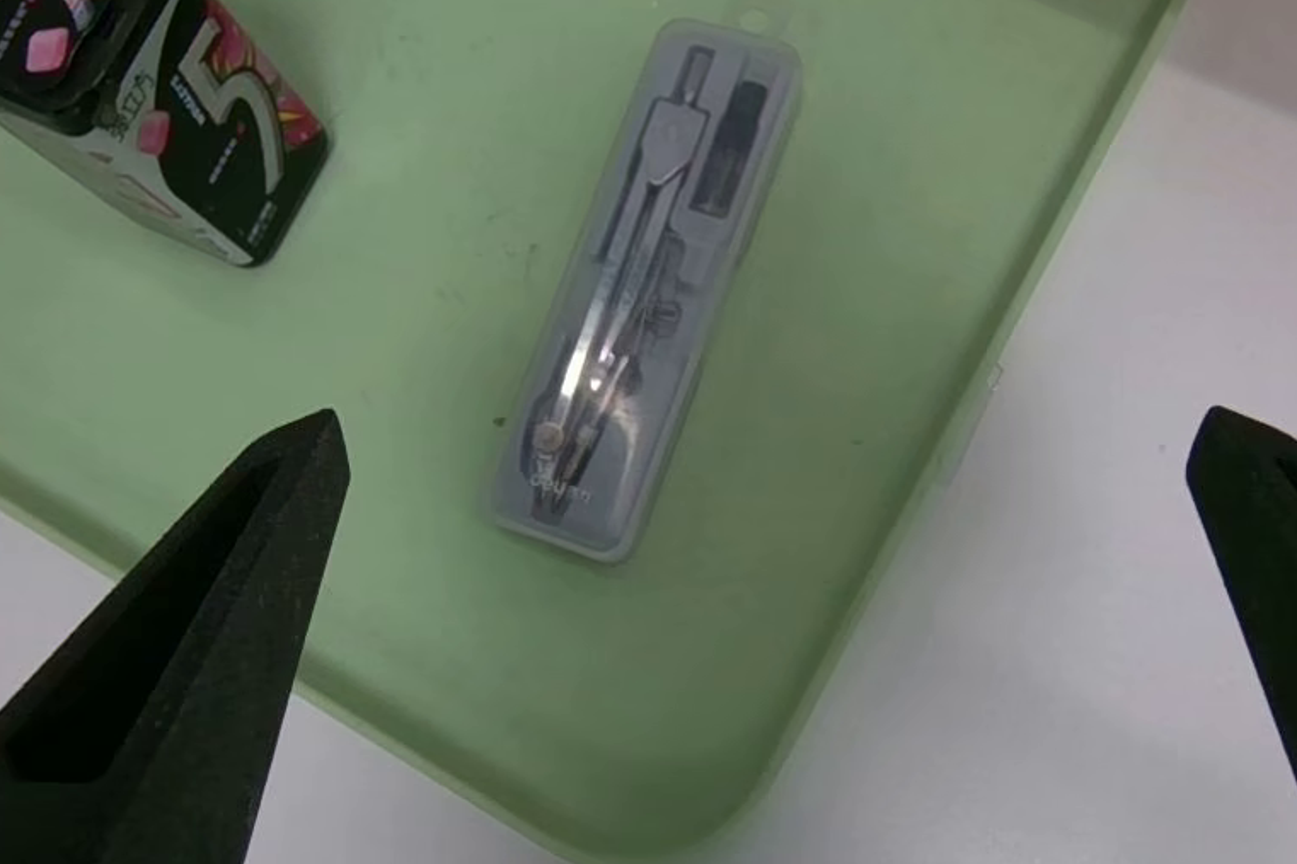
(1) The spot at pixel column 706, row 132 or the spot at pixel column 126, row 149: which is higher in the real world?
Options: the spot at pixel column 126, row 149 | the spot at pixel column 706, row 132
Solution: the spot at pixel column 126, row 149
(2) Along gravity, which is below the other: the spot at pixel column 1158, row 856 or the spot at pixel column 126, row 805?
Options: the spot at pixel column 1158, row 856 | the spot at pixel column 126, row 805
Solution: the spot at pixel column 1158, row 856
